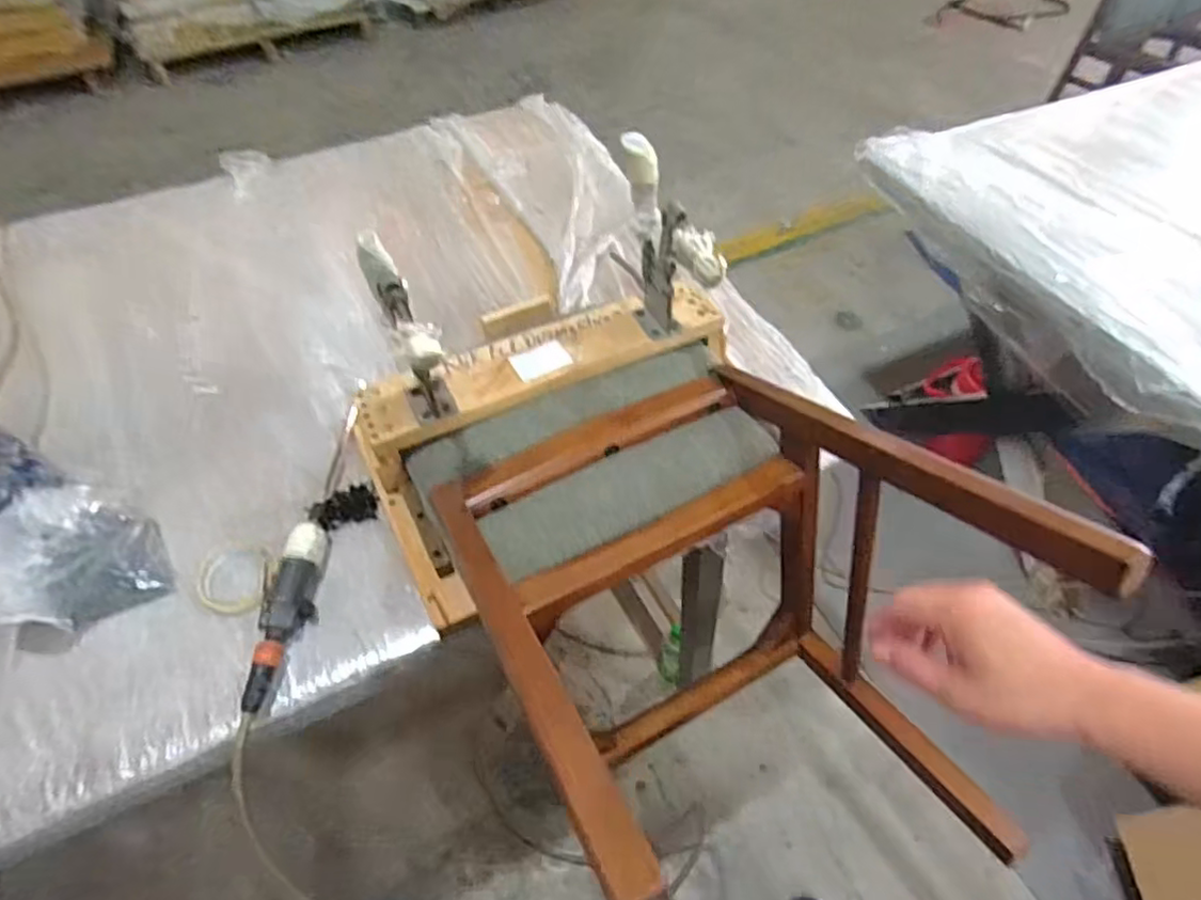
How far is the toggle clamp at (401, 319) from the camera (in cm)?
76.3
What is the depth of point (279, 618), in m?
0.764
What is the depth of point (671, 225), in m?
0.836
